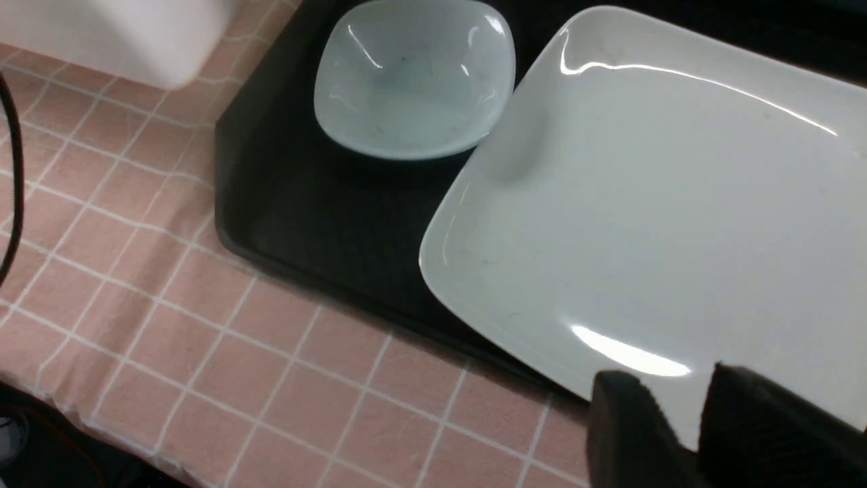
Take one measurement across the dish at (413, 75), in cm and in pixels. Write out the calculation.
True span ≈ 12.9 cm
Opposite edges: (315, 80), (514, 80)
Span in pixels = 514 − 315 = 199 px
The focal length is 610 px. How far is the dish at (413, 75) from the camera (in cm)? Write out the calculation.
Distance from the camera = focal length × true span ÷ span in pixels = 610 × 12.9 ÷ 199 = 39.5 cm
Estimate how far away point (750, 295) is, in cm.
33.7
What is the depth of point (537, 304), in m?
0.35
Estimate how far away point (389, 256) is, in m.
0.38
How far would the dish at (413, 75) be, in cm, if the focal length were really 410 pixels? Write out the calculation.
Distance from the camera = focal length × true span ÷ span in pixels = 410 × 12.9 ÷ 199 = 26.6 cm
